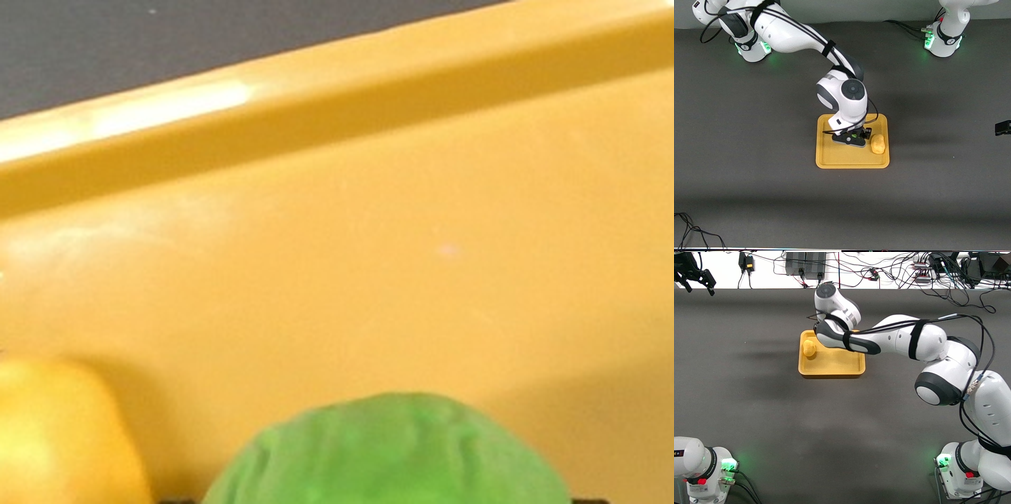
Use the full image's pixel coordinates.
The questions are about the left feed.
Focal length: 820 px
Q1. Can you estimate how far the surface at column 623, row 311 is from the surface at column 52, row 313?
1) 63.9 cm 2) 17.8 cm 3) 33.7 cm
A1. 2) 17.8 cm

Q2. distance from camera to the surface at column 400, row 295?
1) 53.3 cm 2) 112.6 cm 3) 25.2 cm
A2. 3) 25.2 cm

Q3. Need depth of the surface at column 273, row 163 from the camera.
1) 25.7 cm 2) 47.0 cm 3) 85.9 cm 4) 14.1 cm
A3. 1) 25.7 cm

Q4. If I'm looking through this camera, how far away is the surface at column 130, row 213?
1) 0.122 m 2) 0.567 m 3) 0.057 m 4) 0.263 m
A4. 4) 0.263 m

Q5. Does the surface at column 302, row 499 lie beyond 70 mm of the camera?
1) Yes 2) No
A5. 1) Yes

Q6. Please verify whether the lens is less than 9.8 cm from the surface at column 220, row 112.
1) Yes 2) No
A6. 2) No

